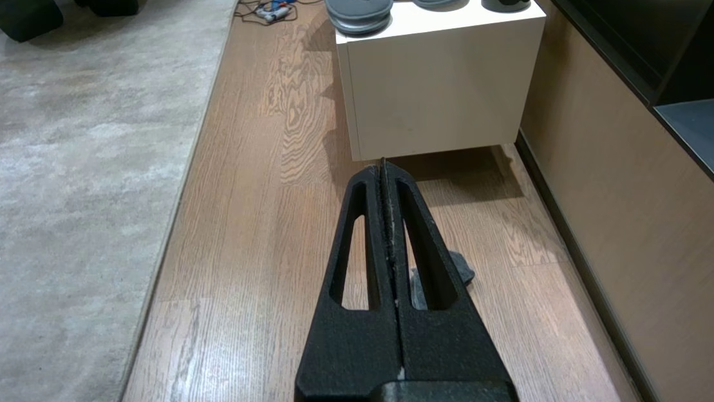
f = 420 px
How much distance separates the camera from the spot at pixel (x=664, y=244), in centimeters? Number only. 62
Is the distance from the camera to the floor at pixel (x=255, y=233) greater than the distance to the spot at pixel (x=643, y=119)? yes
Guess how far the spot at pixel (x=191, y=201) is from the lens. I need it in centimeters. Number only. 107
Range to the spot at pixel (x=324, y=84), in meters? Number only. 1.38
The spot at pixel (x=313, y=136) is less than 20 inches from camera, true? no
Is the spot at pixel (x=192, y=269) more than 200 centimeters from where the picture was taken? no
